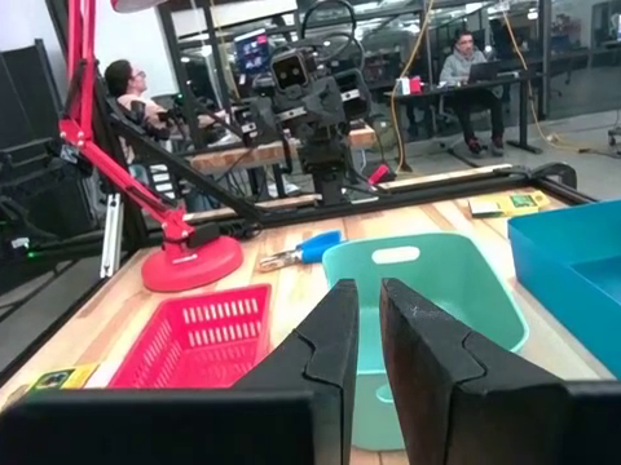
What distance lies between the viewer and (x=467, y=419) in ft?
0.194

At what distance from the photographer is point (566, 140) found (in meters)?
4.370

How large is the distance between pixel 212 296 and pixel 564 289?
12.62 inches

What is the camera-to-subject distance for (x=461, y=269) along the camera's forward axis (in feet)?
1.312

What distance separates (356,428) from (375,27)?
15.554 feet

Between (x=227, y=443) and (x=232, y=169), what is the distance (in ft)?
5.833

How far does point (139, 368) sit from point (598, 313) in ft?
1.179

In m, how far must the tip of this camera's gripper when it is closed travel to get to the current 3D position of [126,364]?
0.286

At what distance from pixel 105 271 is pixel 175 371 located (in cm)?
35.3

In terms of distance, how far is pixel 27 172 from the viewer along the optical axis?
0.786 m

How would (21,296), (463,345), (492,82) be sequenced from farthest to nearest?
(492,82), (21,296), (463,345)

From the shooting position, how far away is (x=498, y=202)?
2.243ft

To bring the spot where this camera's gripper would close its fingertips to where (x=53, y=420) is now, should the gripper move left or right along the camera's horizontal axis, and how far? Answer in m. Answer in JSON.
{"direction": "left", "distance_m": 0.039}

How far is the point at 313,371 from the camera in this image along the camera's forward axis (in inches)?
2.47

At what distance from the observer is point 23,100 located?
9.996 ft

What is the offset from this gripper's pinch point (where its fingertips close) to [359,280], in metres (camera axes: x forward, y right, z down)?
(0.329, 0.034, 0.032)

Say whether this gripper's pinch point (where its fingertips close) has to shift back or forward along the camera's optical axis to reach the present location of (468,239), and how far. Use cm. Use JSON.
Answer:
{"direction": "forward", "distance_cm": 28.4}

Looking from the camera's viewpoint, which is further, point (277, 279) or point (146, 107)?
point (146, 107)

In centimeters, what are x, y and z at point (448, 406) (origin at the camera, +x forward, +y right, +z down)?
(6.5, 2.2, 2.7)

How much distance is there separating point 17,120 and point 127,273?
3.013 metres

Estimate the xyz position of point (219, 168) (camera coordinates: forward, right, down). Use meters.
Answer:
(1.762, -0.371, -0.263)

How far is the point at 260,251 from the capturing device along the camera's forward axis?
0.671 m

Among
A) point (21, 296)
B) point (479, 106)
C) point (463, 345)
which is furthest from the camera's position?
point (479, 106)

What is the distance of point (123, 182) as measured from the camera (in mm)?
637

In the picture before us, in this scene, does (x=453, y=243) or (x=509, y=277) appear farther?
(x=509, y=277)

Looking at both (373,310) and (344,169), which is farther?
(344,169)

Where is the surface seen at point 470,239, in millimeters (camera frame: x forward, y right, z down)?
(389, 150, 7)
